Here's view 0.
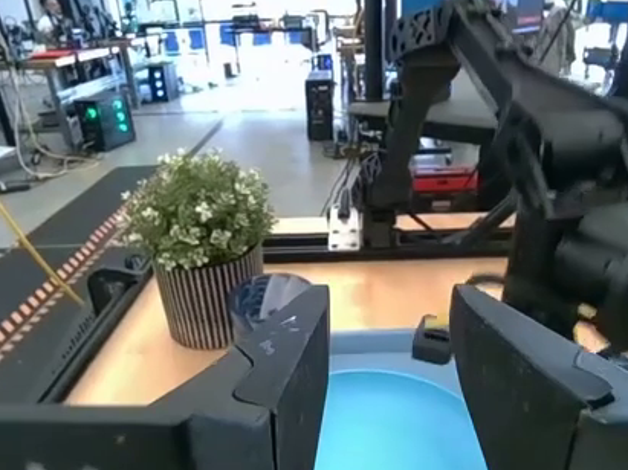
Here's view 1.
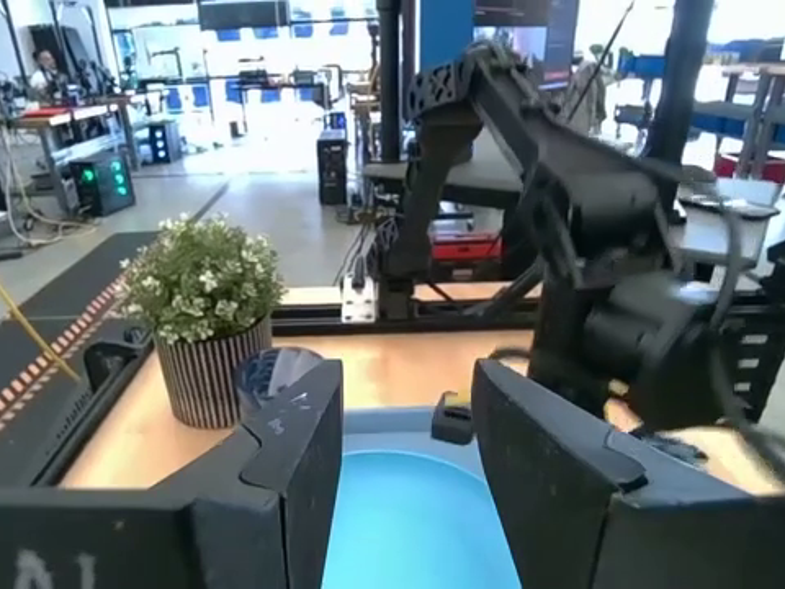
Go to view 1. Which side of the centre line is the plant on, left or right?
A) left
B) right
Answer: A
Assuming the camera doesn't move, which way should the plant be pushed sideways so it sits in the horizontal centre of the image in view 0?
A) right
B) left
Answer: A
